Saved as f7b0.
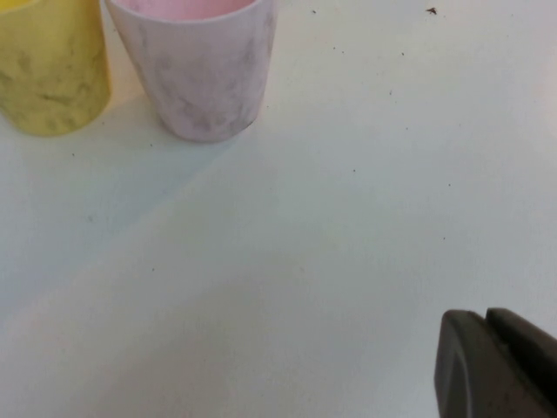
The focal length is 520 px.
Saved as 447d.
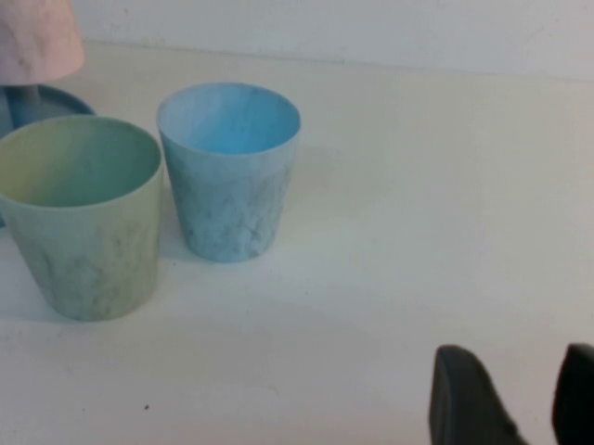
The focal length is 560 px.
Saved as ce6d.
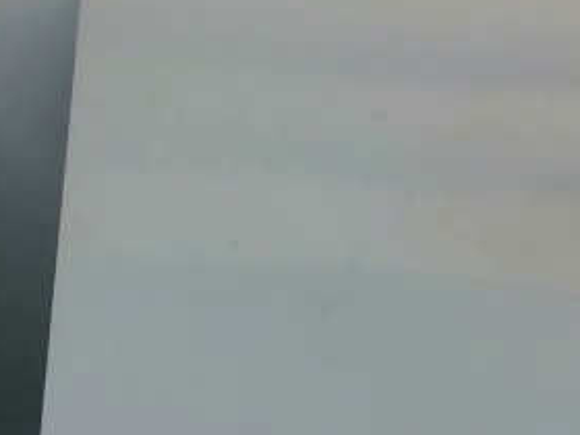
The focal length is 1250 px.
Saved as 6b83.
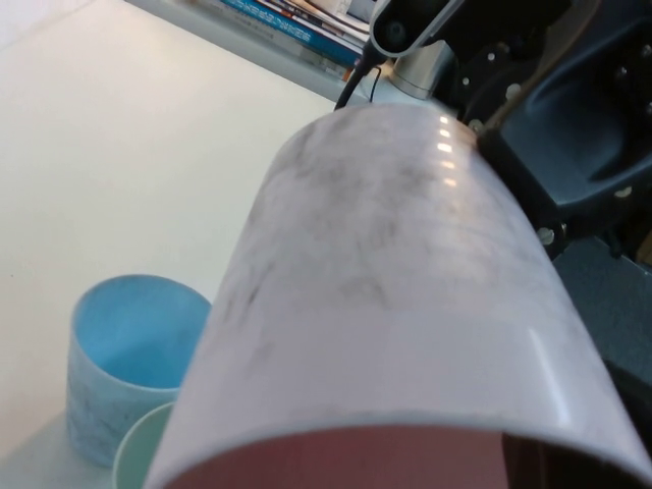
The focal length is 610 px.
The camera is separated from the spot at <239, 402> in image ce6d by 372mm.
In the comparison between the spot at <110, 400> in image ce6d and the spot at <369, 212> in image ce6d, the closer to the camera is the spot at <110, 400> in image ce6d.
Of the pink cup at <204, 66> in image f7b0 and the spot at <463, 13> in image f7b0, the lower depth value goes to the pink cup at <204, 66> in image f7b0.
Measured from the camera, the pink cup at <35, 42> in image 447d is 359mm away.
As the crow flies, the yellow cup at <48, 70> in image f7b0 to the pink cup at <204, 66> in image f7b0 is 75mm.
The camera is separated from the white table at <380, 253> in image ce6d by 433mm.
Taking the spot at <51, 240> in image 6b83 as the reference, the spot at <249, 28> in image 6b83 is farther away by 708mm.
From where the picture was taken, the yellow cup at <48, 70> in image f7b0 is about 241mm away.
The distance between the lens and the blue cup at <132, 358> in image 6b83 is 366mm.
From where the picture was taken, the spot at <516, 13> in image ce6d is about 575mm away.
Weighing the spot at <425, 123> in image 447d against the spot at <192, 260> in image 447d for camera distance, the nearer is the spot at <192, 260> in image 447d.
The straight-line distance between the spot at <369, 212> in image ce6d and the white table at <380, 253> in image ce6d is 25mm.
